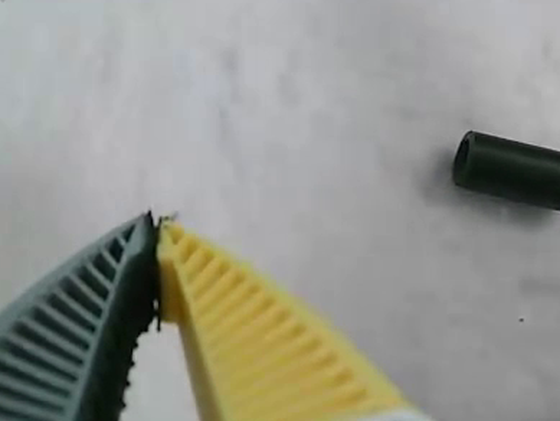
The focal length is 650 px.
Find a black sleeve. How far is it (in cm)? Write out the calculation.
Position in the image: (518, 170)
Edge pixels: (513, 200), (527, 144)
Apparent size = sqrt((527 - 513)^2 + (200 - 144)^2) = 58 px
Physical size ≈ 1.9 cm
Depth = focal length * physical size / apparent size = 650 * 1.9 / 58 = 21.3 cm
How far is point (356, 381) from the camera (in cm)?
9.1
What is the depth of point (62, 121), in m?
0.250
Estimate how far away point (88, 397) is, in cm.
9.0
